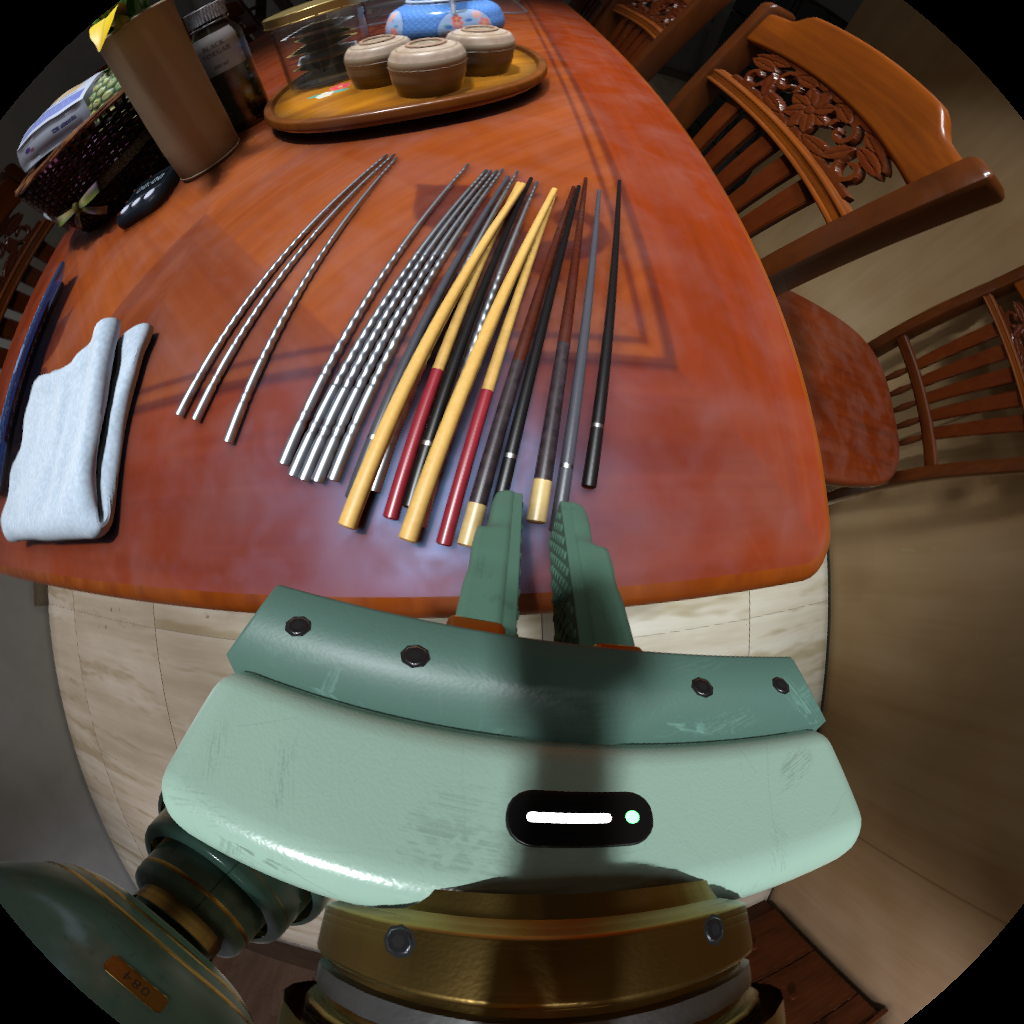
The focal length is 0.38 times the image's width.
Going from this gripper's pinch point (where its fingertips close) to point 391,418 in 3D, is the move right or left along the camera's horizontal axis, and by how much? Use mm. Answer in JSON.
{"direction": "left", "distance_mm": 59}

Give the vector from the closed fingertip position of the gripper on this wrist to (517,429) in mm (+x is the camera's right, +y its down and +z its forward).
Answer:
(-7, -37, 7)

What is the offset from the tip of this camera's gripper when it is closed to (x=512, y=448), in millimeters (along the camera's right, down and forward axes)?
(-9, -29, 6)

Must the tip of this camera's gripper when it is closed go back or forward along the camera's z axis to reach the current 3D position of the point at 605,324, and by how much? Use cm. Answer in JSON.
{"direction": "forward", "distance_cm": 1.9}

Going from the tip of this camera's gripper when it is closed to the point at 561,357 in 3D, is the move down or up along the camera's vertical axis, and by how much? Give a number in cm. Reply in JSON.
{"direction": "up", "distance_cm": 7.2}

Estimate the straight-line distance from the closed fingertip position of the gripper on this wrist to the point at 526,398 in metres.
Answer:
0.052

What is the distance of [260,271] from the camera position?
0.170 metres

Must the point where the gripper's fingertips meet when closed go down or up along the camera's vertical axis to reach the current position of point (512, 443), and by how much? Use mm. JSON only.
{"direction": "up", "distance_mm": 31}

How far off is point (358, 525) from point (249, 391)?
9.3 centimetres

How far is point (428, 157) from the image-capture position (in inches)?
7.42

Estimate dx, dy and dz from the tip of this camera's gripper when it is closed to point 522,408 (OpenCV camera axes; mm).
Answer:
(-5, -47, 9)

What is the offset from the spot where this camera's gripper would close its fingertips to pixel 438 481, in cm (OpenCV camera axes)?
(-4.0, -1.5, 0.5)

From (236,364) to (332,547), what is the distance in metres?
0.119

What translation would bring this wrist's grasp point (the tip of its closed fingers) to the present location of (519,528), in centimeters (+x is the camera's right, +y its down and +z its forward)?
(-0.7, 0.3, -2.9)

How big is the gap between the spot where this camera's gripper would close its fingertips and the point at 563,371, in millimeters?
67

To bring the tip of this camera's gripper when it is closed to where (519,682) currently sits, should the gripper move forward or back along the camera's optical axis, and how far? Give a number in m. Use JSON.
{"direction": "back", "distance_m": 0.096}

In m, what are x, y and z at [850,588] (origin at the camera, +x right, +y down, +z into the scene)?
(1.040, 0.235, 0.858)

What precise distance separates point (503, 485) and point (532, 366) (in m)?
0.056

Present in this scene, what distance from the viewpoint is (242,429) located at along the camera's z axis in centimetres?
15.8

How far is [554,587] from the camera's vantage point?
12.4cm
